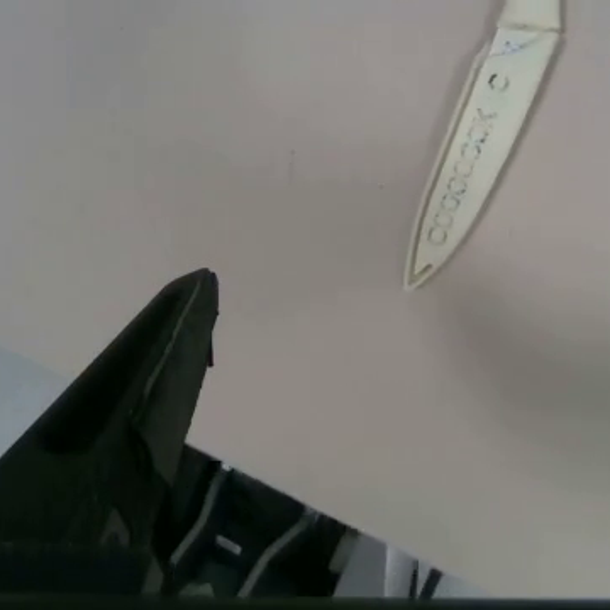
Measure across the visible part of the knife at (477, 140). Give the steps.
Actual size ≈ 2.6 cm
Endpoints: (448, 128), (510, 155)
Apparent size = √((510 - 448)² + (155 - 128)²) = 68 px
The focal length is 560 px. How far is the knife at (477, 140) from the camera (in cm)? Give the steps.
Distance = focal length · actual size / apparent size = 560 · 2.6 / 68 = 21.4 cm
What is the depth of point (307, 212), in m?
0.23
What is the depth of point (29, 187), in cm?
24.4
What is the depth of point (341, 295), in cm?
22.4
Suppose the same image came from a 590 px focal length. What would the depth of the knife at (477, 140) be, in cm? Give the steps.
Distance = focal length · actual size / apparent size = 590 · 2.6 / 68 = 22.6 cm
